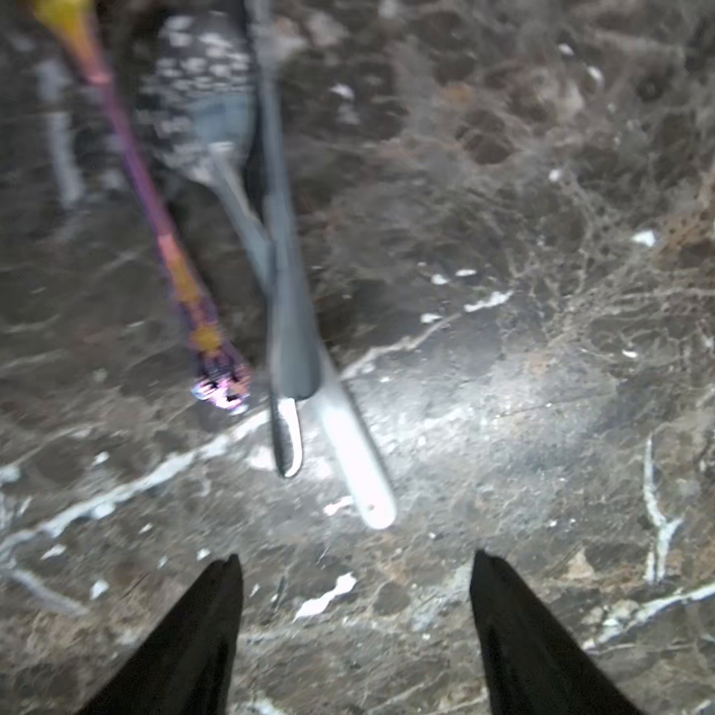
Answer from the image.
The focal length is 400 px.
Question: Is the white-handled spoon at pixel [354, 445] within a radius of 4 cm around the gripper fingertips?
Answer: no

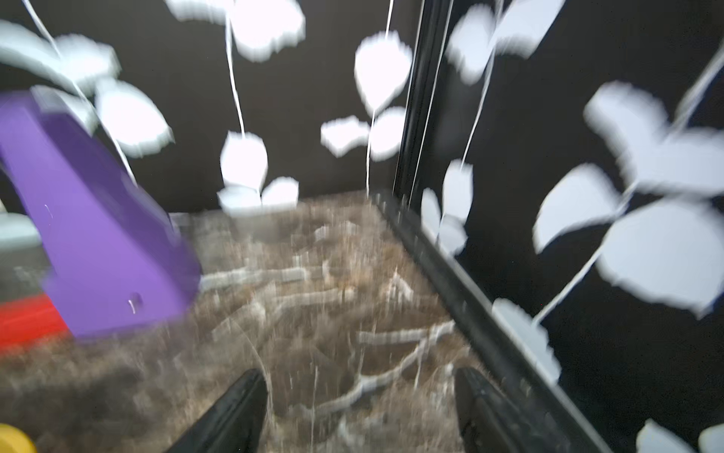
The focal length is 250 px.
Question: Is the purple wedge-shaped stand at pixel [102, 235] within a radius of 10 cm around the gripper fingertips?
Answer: no

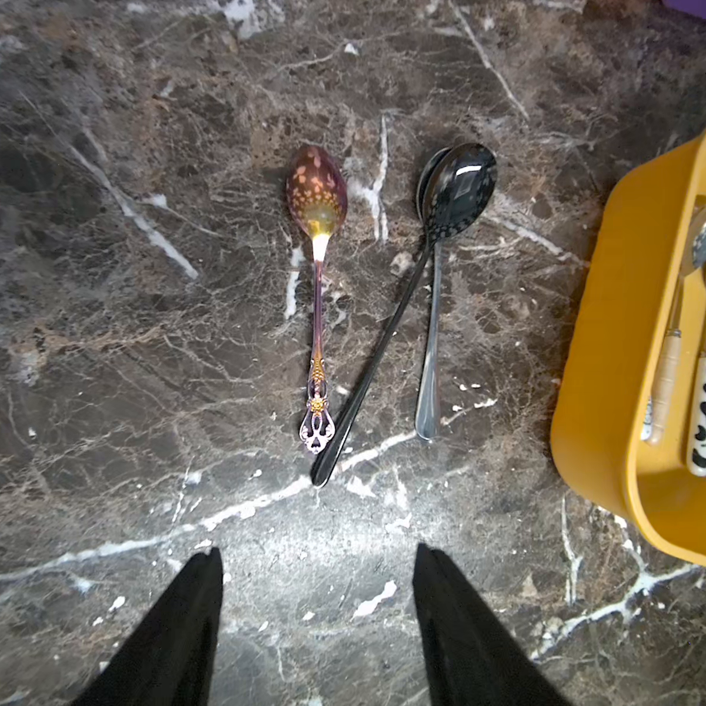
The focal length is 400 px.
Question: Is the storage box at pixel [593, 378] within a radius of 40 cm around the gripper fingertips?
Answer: yes

